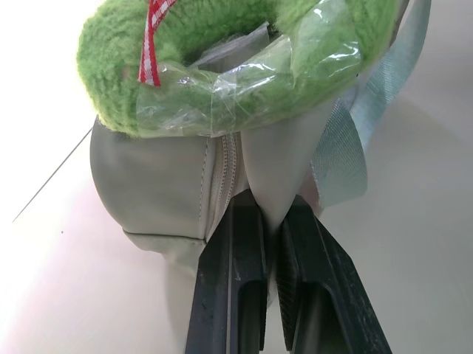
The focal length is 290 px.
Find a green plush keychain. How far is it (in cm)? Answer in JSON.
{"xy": [327, 40], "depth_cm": 5.8}
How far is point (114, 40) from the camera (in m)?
0.070
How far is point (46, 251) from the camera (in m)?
0.216
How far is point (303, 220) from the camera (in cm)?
7.1
